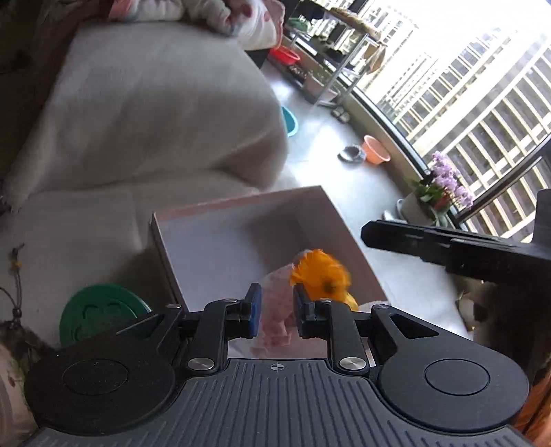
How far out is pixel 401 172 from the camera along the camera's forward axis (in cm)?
190.9

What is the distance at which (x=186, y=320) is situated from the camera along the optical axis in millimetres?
85

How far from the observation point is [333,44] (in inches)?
69.12

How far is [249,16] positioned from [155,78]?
19.8 cm

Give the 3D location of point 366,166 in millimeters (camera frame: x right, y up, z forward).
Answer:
(686, 466, 1854)

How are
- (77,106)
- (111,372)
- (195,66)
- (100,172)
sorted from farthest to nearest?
(195,66) → (100,172) → (77,106) → (111,372)

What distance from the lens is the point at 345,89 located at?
204.4 cm

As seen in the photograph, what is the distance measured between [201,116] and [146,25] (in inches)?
7.07

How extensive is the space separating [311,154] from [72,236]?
1.511 m

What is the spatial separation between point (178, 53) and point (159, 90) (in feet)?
0.266

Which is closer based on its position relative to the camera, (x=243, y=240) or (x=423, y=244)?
(x=423, y=244)

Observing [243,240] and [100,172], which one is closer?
[100,172]

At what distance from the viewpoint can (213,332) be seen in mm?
75

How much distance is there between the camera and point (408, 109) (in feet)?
6.551

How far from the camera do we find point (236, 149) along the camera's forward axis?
0.867ft

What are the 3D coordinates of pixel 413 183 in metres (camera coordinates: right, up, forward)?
(1.073, 0.346, 1.808)

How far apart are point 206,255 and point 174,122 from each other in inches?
5.45

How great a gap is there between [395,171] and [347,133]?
1.669 ft

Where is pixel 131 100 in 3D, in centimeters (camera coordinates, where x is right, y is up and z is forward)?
(-11.7, 10.2, 16.6)

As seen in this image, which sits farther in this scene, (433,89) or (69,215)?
(433,89)

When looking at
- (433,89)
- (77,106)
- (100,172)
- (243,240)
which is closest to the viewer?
(77,106)

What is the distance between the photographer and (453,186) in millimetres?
1582

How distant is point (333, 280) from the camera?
220 millimetres
